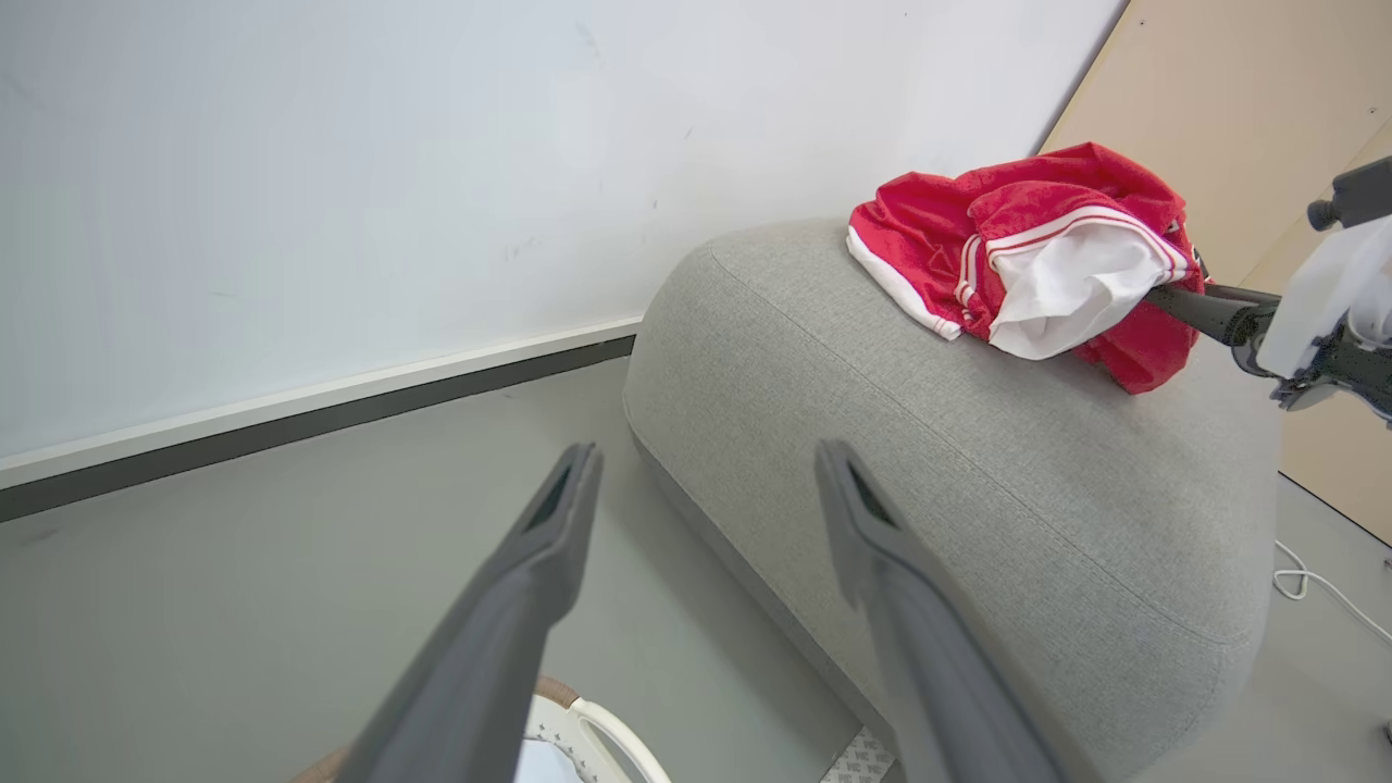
**Question:** What is the true length of the jersey, not its size in pixels?
**Answer:** ~269 millimetres

**Question:** Given the basket and the jersey, return the one farther from the camera.
**Answer:** the jersey

**Question:** What distance is the sofa from the camera at?
**Answer:** ~363 millimetres

**Question:** How much distance lies between the basket and the sofa, point to point?
**Answer:** ~317 millimetres

